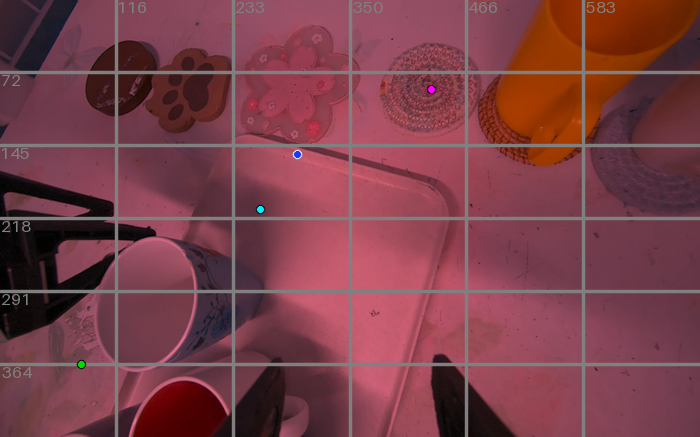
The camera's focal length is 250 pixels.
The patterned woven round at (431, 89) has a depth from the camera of 27.2 cm.
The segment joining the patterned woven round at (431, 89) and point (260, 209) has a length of 22.9 cm.
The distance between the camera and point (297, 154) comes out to 28.7 cm.
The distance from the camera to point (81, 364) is 28.8 cm.
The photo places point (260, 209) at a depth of 28.3 cm.
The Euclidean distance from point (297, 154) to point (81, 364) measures 34.0 cm.
